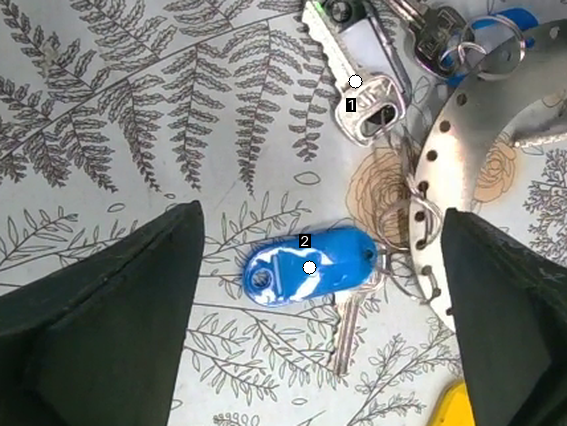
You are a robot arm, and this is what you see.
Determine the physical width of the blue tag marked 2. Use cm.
2.3 cm
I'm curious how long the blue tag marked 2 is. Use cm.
5.0 cm
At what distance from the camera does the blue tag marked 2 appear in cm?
19.8 cm
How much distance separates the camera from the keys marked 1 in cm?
19.5 cm
